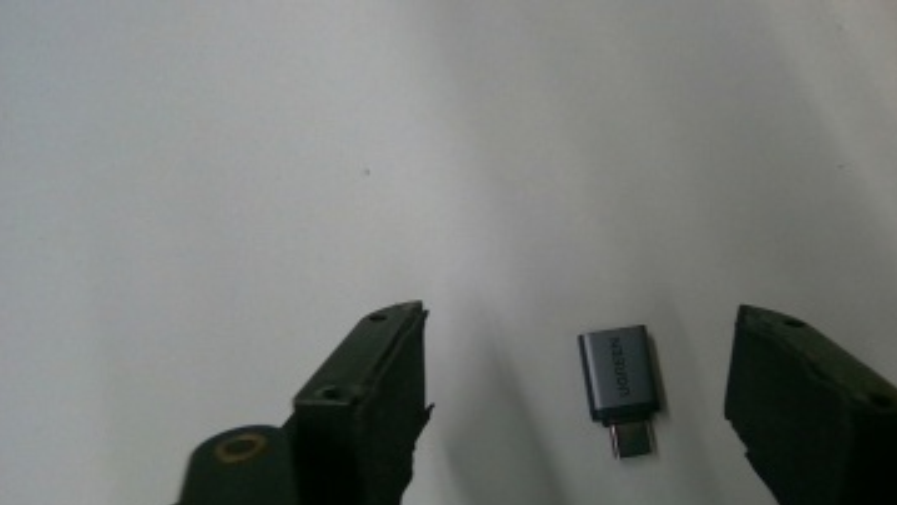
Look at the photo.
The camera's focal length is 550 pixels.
Set the gripper width for the small grey metal USB adapter: how wide is it?
Answer: 1.4 centimeters
Give the true size of the small grey metal USB adapter along its longest axis.
A: 2.7 centimeters
B: 14.7 centimeters
C: 8.3 centimeters
D: 4.7 centimeters
Answer: A
